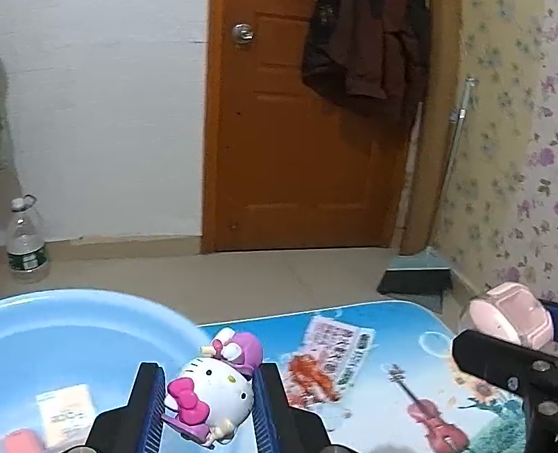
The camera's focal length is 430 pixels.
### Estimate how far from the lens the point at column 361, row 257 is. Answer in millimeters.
1969 mm.

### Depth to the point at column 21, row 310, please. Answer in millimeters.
Estimated at 318 mm.

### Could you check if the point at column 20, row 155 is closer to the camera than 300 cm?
Yes

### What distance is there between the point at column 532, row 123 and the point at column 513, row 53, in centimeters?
Just about 27.8 cm.

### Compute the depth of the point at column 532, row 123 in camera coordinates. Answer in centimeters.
Close to 129.5 cm.

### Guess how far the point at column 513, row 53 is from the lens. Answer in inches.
The point at column 513, row 53 sits about 52.3 in away.

